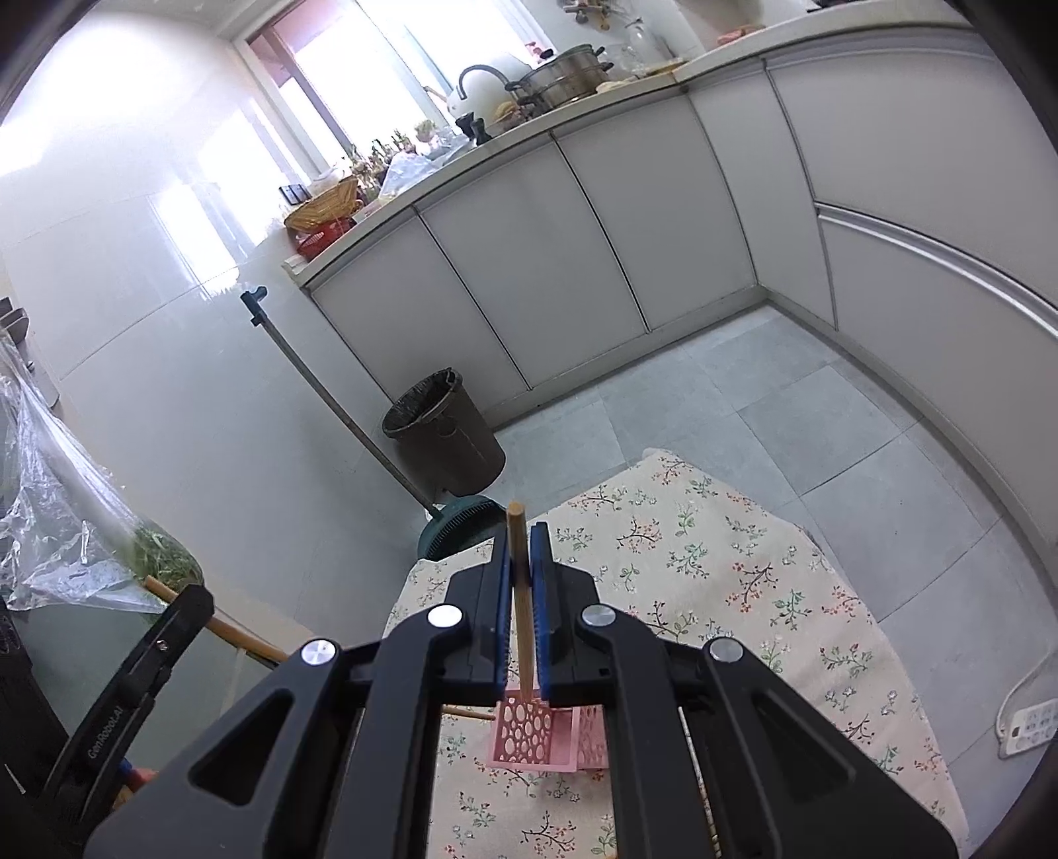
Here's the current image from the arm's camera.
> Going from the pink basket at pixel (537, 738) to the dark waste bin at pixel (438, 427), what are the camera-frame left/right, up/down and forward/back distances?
left 22.7 cm; up 30.1 cm; forward 72.4 cm
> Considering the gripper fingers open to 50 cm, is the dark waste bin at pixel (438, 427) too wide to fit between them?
no
